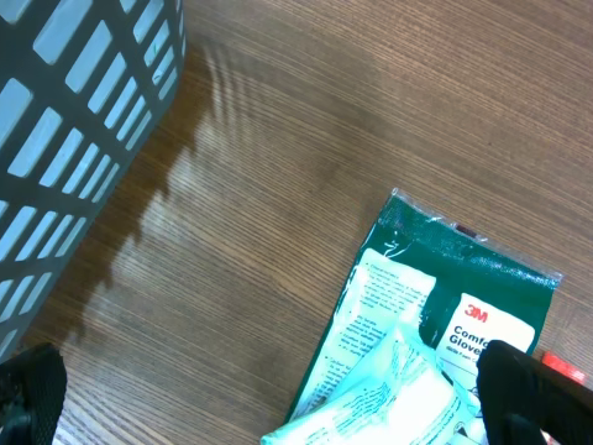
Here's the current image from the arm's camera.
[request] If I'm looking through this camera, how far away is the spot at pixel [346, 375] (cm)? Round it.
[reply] Roughly 26 centimetres.
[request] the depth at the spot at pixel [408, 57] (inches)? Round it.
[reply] Roughly 12 inches.
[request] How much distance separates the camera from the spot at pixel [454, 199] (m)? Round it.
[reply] Roughly 0.30 metres.
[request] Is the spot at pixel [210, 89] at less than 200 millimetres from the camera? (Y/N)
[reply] N.
